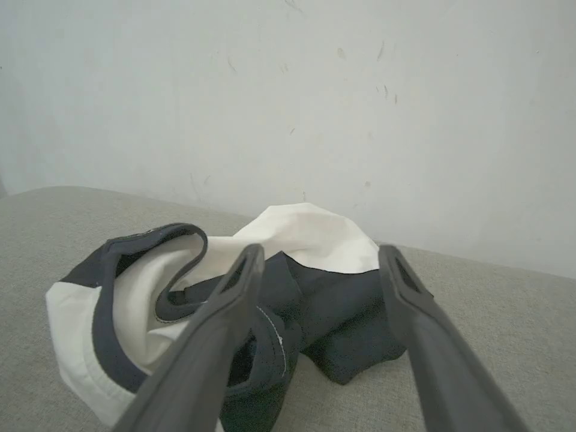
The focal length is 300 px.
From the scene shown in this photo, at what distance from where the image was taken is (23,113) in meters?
0.806

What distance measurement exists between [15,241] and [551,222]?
0.802m

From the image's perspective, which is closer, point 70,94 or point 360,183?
point 360,183

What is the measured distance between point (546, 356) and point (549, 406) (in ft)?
0.193

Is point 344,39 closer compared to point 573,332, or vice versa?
point 573,332

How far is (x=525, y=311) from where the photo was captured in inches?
11.63

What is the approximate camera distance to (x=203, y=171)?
67.8 centimetres

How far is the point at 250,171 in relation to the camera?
24.96 inches

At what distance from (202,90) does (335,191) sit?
12.73 inches

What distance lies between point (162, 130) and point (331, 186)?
0.389 meters

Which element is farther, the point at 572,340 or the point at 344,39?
the point at 344,39

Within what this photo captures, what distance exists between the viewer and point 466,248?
53.1cm

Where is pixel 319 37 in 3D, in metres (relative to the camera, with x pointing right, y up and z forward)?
(0.051, 0.290, 0.473)

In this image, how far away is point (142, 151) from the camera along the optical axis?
0.718 m

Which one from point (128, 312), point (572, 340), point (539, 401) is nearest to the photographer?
point (128, 312)

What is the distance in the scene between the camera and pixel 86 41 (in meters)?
0.642

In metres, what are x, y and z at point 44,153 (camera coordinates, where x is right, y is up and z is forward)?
(-0.650, 0.167, 0.847)

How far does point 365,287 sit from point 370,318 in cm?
2.5

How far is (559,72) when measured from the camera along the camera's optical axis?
1.208 feet

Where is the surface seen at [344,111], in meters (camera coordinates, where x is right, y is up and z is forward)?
(0.099, 0.182, 0.509)

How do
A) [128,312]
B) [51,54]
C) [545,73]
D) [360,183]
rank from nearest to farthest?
[128,312] → [545,73] → [360,183] → [51,54]

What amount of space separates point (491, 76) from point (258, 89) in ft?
1.266

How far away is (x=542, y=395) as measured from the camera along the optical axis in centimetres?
20.6
